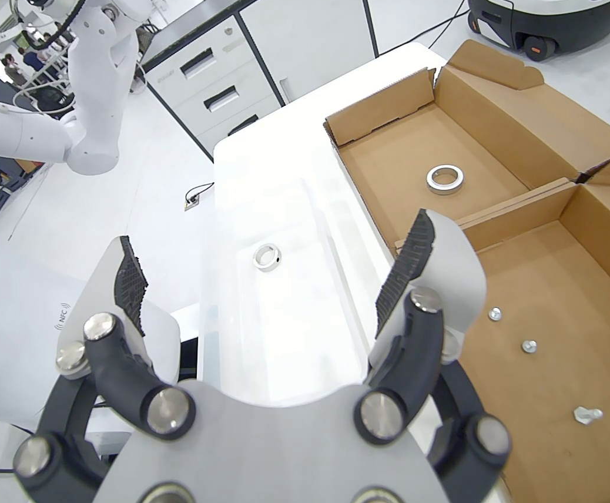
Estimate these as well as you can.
The dark cabinet seen at 270,54 from the point at 107,17, distance?
Options: 113.3 cm | 67.6 cm
-> 67.6 cm
Which has the larger depth value, the point at 107,17 or the dark cabinet seen at 270,54?
Options: the point at 107,17 | the dark cabinet seen at 270,54
-> the dark cabinet seen at 270,54
Under 3 cm from the camera, the point at 67,418?
Options: Yes | No
-> No
Estimate how far from the lens the point at 161,234 is.
Options: 182.3 cm | 721.2 cm | 362.6 cm
-> 182.3 cm
How far off is the point at 17,501 from whoever took this picture?
Options: 194.6 cm | 121.8 cm | 310.8 cm
-> 121.8 cm
